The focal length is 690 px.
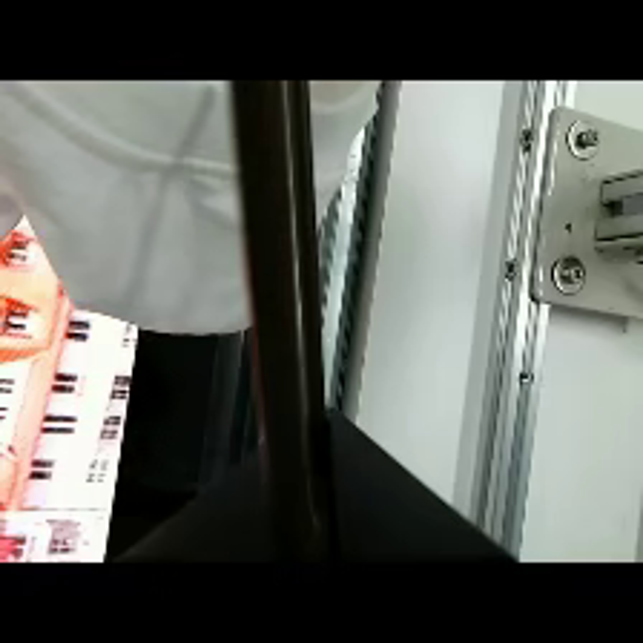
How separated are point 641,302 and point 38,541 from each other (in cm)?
30.9

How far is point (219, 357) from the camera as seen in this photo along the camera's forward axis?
30.1 cm

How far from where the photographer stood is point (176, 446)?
0.968 ft

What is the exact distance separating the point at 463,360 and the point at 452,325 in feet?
0.06

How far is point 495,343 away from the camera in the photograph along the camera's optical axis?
1.131 feet

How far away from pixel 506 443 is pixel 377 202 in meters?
0.14

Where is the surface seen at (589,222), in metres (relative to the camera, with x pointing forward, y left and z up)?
(0.345, -0.145, 0.055)

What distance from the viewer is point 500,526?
0.34 m

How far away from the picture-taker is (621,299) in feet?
1.15

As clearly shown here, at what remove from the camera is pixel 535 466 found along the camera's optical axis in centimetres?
35.6

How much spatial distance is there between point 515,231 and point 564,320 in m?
0.06

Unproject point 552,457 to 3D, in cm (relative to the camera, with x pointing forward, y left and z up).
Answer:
(36.0, -13.2, -6.6)

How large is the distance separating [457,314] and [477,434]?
0.06m

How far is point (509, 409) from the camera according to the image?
1.118ft

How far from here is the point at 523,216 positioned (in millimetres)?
344

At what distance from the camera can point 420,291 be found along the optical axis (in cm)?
33.3

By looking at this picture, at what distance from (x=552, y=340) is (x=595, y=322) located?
0.03 m

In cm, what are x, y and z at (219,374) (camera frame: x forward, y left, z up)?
(30.1, 3.5, -1.8)
